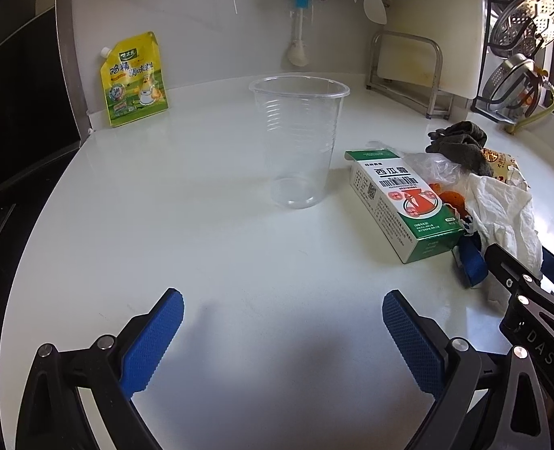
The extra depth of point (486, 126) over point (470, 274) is 0.278 meters.
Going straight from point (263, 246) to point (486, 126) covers 0.617 meters.
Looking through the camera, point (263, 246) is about 0.171 meters away.
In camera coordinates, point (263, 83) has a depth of 0.162 meters.
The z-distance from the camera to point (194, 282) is 0.149 meters.
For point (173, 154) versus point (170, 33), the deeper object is point (170, 33).
